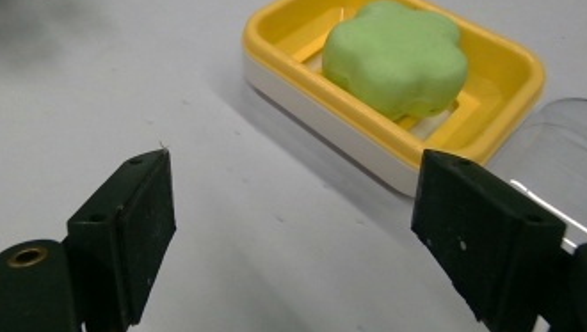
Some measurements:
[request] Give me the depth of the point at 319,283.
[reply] 158 millimeters
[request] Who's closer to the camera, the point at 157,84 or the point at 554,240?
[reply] the point at 554,240
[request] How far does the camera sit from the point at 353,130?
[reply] 169 millimeters
